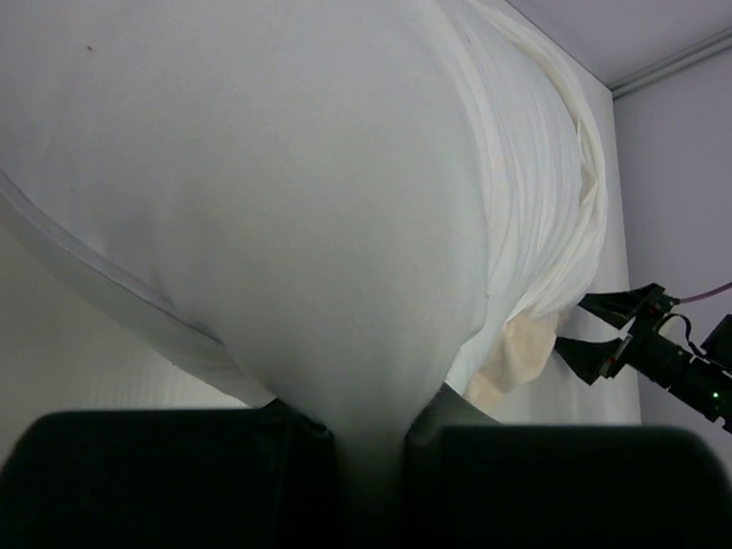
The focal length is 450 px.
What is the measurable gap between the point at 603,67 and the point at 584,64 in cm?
4.3

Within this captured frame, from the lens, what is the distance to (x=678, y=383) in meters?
0.546

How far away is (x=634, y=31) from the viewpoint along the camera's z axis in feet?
2.702

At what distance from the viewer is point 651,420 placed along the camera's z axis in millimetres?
819

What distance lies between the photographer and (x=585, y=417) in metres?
0.688

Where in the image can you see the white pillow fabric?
(286, 172)

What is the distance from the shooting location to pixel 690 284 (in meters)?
0.806

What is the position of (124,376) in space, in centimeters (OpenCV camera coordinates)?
(-17.7, 7.5, 32.6)

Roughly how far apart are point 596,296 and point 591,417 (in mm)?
227

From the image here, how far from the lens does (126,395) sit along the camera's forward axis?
1.068 ft

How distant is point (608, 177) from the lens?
2.895 feet

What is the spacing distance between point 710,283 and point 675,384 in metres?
0.345

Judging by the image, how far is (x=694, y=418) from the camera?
773 mm

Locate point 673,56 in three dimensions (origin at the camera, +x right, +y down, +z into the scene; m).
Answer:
(0.615, -0.436, 0.880)

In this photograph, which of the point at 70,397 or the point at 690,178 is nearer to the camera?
the point at 70,397

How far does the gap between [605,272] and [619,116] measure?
15.76 inches

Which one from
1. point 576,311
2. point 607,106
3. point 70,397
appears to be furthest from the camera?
point 607,106

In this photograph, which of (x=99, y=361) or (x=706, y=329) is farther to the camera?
(x=706, y=329)
